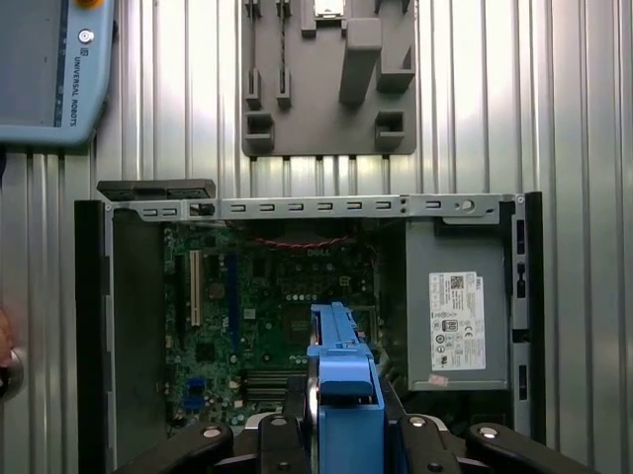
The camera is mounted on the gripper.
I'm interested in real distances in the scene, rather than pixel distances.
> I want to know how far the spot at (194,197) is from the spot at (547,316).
424 mm.
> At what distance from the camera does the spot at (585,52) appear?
471 mm.
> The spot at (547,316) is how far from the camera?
467 mm.
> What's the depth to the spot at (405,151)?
469 mm.
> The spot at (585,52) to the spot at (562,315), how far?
321 mm.
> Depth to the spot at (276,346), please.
454 mm.
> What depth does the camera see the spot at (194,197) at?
328 mm.
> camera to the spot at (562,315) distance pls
466 mm.
